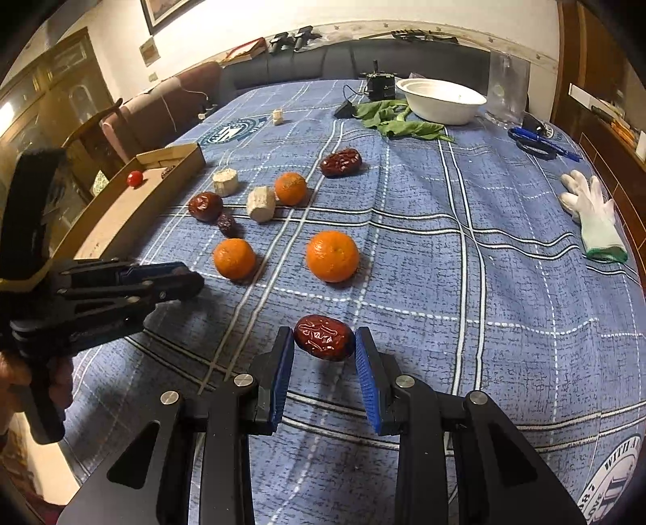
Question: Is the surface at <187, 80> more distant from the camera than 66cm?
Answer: yes

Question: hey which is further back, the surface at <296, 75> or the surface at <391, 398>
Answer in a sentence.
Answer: Comparing the surface at <391, 398> and the surface at <296, 75>, the more distant object is the surface at <296, 75>.

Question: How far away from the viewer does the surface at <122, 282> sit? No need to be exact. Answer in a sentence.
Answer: Looking through the camera, the surface at <122, 282> is about 14cm away.

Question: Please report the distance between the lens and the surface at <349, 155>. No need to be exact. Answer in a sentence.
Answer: The depth at the surface at <349, 155> is 23cm.

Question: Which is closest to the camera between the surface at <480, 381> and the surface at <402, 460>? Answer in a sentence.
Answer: Of the surface at <480, 381> and the surface at <402, 460>, the shallower in depth is the surface at <402, 460>.

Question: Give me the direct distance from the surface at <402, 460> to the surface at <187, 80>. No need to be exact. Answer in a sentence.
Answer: The actual distance between the surface at <402, 460> and the surface at <187, 80> is close to 195cm.

